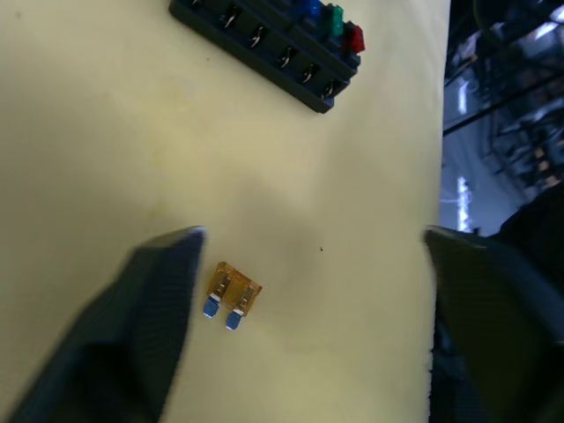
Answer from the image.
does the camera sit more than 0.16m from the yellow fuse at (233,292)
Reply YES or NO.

NO

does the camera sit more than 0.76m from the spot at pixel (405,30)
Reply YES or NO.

NO

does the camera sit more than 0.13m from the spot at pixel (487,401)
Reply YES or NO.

NO

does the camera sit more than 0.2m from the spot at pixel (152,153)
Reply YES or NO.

NO

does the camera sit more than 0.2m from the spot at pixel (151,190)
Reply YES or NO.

NO

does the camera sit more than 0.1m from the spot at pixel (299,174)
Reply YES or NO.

YES

